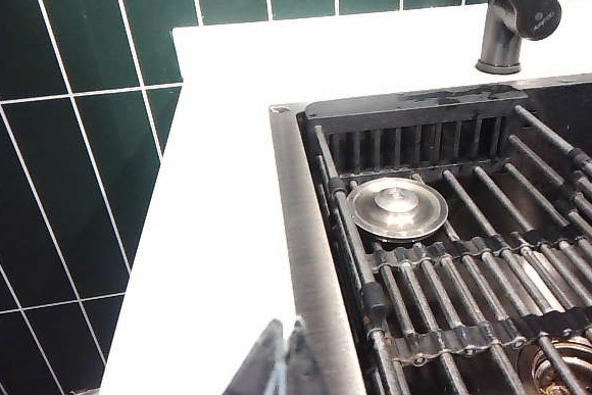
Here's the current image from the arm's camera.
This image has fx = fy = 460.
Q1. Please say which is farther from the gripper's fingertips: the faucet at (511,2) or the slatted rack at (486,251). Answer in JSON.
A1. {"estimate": "faucet"}

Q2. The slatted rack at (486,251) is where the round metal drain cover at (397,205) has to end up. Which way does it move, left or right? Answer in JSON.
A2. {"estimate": "right"}

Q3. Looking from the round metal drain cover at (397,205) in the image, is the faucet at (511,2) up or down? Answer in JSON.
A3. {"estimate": "up"}

